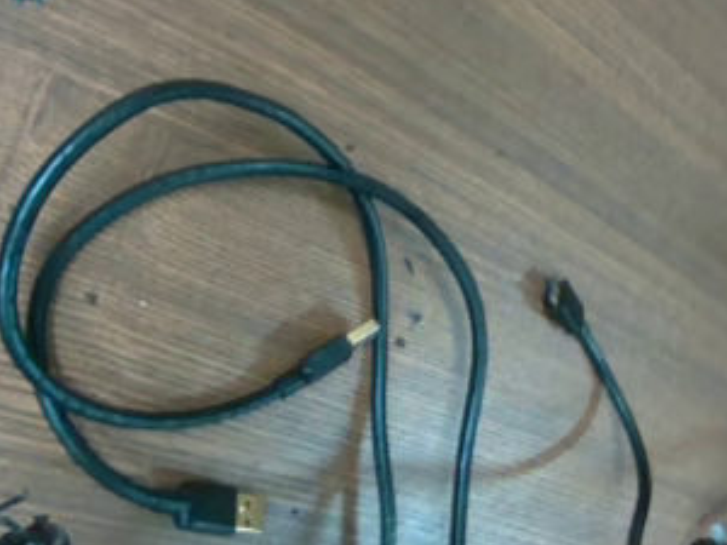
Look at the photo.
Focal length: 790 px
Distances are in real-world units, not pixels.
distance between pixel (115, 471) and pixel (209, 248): 7.4 centimeters
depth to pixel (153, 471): 24.4 centimeters
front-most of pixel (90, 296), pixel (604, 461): pixel (90, 296)
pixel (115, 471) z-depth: 23.7 centimeters
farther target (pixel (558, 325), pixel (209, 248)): pixel (558, 325)
